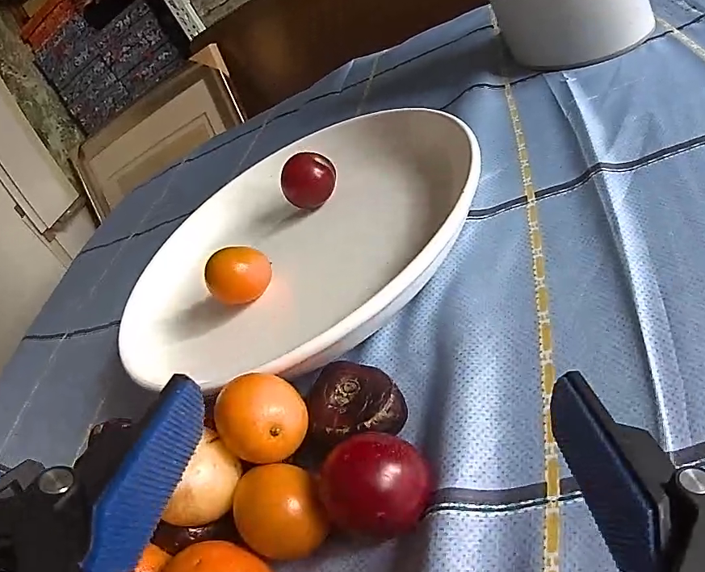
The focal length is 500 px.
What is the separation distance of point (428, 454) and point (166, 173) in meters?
0.66

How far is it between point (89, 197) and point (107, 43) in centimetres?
50.2

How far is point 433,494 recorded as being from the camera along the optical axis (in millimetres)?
160

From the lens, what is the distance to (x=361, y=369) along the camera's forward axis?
0.21 metres

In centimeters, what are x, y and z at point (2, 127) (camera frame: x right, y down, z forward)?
(-112.1, -46.9, 122.9)

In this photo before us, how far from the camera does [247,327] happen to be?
296mm

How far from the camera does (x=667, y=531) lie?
6.1 cm

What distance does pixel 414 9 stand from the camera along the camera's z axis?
1041mm

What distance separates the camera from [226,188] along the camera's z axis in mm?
406

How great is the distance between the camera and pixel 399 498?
15.0 centimetres

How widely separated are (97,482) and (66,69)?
1739 mm

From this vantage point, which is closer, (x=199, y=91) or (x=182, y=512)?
(x=182, y=512)

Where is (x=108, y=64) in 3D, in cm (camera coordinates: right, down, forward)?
(-78.8, -68.5, 133.0)

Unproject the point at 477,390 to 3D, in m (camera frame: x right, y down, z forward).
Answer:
(0.049, 0.041, 0.189)

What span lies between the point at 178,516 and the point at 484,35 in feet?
1.70

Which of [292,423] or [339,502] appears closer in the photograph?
[339,502]

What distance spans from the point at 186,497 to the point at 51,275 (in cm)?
148.8

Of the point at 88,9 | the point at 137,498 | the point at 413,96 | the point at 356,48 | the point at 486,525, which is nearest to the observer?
the point at 137,498

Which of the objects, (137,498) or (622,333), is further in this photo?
(622,333)

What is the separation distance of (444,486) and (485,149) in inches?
9.12

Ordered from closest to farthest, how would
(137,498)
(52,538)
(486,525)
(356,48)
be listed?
(52,538)
(137,498)
(486,525)
(356,48)

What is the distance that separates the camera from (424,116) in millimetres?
324

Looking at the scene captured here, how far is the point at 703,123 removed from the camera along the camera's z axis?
0.22 meters
